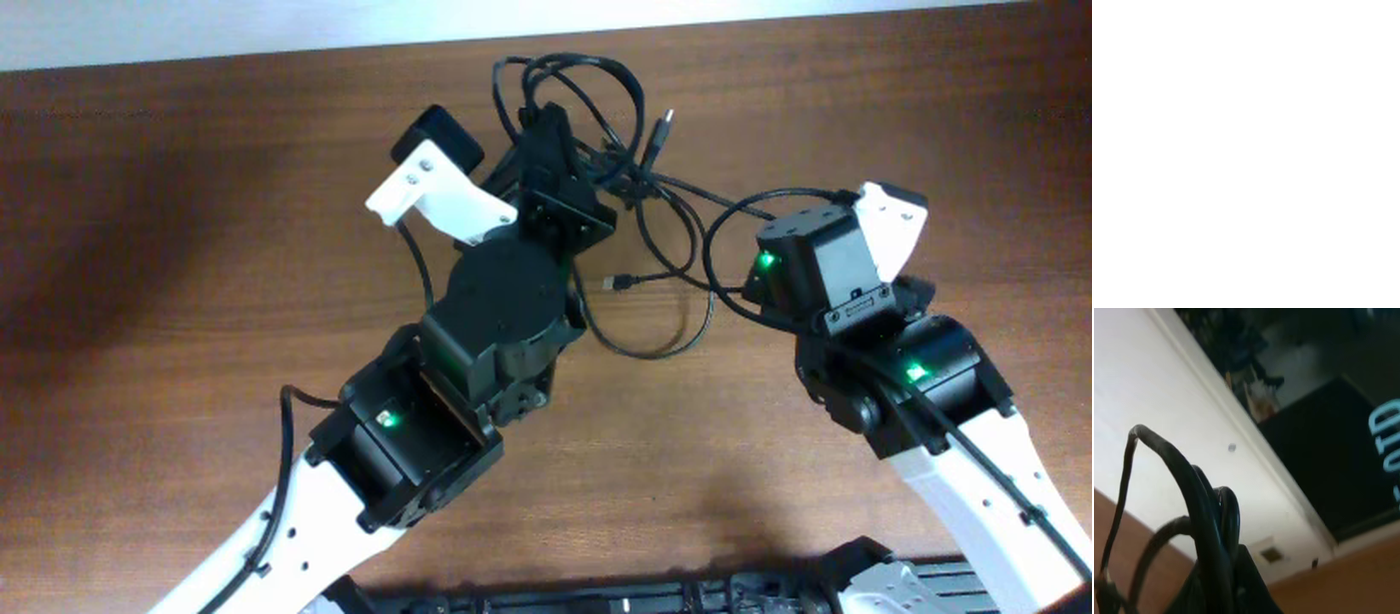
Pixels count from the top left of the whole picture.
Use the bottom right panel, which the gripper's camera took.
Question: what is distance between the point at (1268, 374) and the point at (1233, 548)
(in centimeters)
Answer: around 52.6 centimeters

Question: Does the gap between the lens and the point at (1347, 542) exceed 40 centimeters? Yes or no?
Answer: yes

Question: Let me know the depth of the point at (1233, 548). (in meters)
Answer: around 0.081 meters

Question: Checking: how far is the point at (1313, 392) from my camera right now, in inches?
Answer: around 23.6 inches

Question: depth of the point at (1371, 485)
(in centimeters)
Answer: around 80.2 centimeters

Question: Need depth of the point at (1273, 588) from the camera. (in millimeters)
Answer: around 968 millimeters

